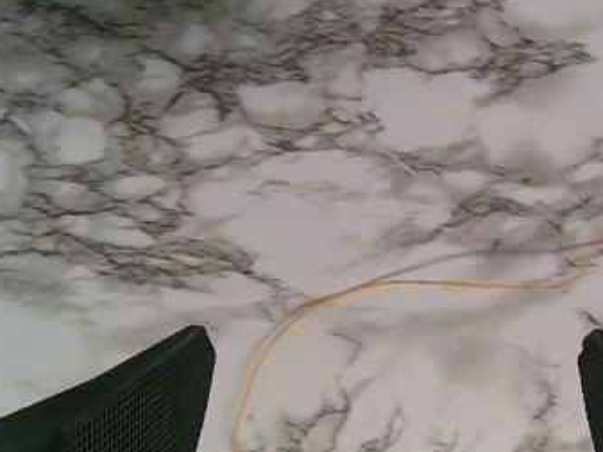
> What's the camera depth reading for the surface at <412, 2>? I need it in centimetres. Format: JSON
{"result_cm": 34.3}
> Tell me how far into the scene the surface at <92, 359> sits, measured from the camera. I need it in centimetres. Format: JSON
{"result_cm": 31.3}
> Along the viewing direction, how far away is the surface at <65, 117>? I need it in centimetres. Format: JSON
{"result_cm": 32.2}
> Depth estimate for the surface at <518, 147>, please. I need it in centimetres. Format: JSON
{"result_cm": 34.2}
> Camera distance of the surface at <152, 188>? I need it in centimetres. Format: JSON
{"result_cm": 32.3}
